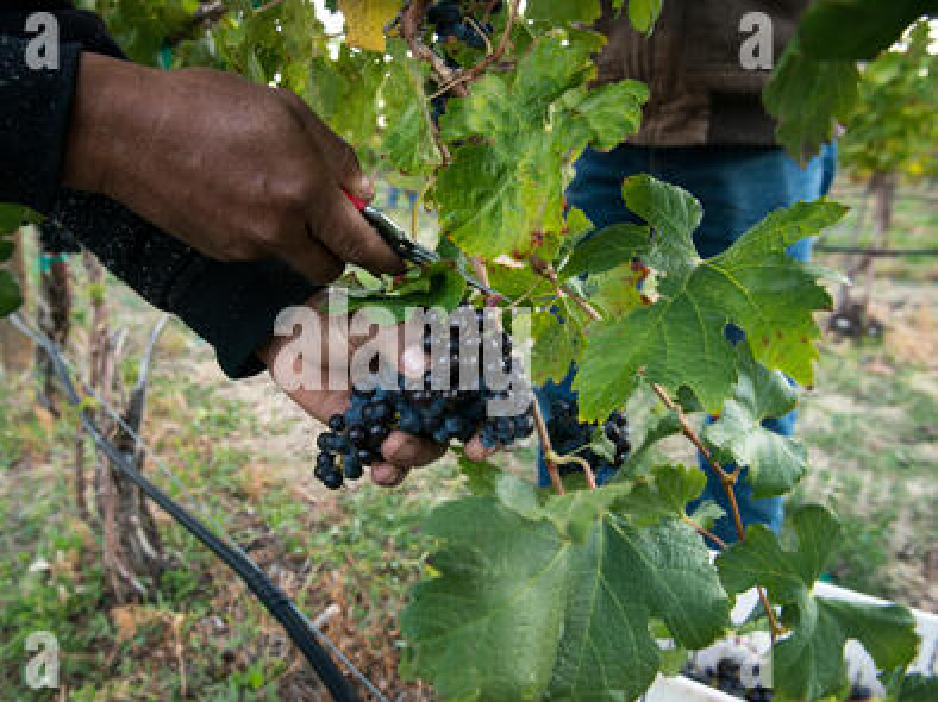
distance from camera to the grape stem at column 724, row 484, in cm? Leave out the unit. -> 45.7
farther from camera: the pruning shears than the green grape leaf at column 555, row 605? True or false? -> true
I need the actual distance from the pruning shears at column 410, row 243 to the grape stem at column 724, row 484, not the on-screen one. Report lengths in cm. Leave out the unit. -> 19.8
What is the depth value of the spot at pixel column 424, row 624, in cm? Leave out the unit. -> 36.2
Next, the distance between the green grape leaf at column 555, row 605 and the spot at pixel column 339, row 224. Report lengths in cm. Leave out the unit. -> 18.8
